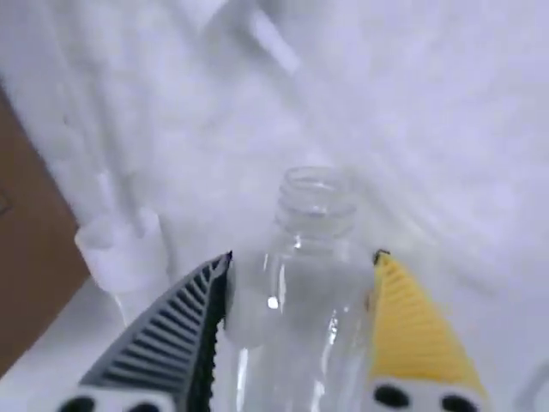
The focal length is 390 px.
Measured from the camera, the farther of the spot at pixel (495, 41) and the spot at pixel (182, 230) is the spot at pixel (182, 230).
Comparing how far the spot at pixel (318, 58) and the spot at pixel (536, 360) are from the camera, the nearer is the spot at pixel (318, 58).
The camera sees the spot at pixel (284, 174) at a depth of 12.8 centimetres.
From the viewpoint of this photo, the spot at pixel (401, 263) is 13.4 centimetres away.
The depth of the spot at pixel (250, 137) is 12.4 centimetres.
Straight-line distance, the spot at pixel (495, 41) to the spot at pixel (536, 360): 11.3 centimetres.
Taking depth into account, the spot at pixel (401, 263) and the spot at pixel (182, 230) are 8.0 centimetres apart.
